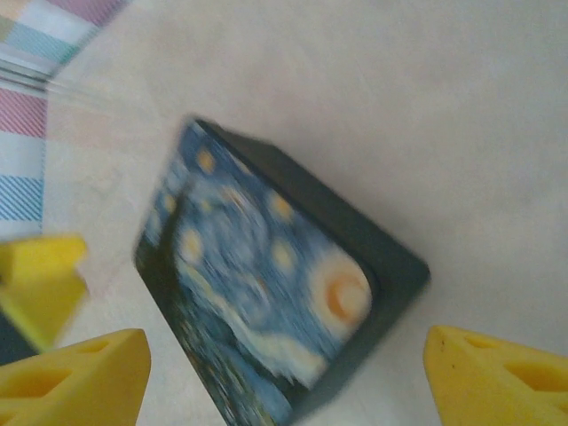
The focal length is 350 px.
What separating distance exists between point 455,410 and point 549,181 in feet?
0.460

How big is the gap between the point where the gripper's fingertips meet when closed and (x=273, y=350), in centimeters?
8.7

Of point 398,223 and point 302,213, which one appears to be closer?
point 302,213

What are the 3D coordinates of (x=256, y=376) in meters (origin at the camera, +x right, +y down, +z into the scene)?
(-0.012, 0.085, 0.181)

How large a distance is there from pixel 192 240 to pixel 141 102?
28.6cm

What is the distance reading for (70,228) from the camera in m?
0.561

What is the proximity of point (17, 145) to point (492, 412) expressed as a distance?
0.864 m

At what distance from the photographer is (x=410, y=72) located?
21.4cm

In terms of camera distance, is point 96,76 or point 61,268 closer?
point 61,268

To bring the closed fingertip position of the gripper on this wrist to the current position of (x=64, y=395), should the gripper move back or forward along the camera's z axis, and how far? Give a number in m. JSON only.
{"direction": "back", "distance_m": 0.031}

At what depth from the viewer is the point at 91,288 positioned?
1.626ft

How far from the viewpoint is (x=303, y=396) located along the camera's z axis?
0.532 ft

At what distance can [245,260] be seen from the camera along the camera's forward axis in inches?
7.43

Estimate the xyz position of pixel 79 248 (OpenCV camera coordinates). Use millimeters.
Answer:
(-152, 26, 263)

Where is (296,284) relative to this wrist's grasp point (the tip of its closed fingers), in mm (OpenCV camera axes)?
(7, -2, 73)

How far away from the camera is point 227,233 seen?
19.9 centimetres

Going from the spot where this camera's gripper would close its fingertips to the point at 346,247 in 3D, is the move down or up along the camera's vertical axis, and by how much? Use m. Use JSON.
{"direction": "up", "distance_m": 0.021}

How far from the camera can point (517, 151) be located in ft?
0.576

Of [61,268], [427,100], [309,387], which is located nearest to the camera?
[309,387]

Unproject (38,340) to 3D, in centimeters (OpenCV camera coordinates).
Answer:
(-11.2, 5.8, 16.0)

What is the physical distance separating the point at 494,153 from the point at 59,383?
20.5 centimetres

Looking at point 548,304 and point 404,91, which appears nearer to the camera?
point 548,304

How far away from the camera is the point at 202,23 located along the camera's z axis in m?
0.357

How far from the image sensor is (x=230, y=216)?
7.82 inches

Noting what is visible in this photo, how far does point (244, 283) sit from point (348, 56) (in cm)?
17.1

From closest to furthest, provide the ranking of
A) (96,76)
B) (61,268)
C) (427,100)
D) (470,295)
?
(470,295) → (427,100) → (61,268) → (96,76)

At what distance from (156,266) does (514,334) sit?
217mm
